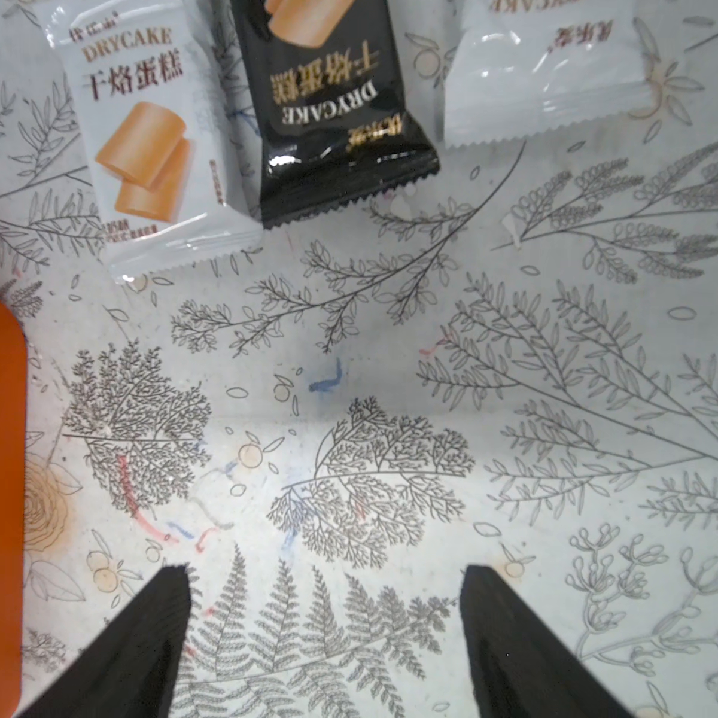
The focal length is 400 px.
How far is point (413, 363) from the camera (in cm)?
13.7
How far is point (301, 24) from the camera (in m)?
0.113
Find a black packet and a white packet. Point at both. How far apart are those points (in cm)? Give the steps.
Black packet: pixel (348, 145), depth ≈ 11.6 cm
White packet: pixel (547, 68), depth ≈ 11.1 cm
Difference in the image plane ≈ 5.8 cm
Depth difference = 11.6 - 11.1 = 0.5 cm
Distance = √(difference in the image plane² + depth difference²) = √(5.8² + 0.5²) = 5.8 cm
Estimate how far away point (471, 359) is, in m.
0.135
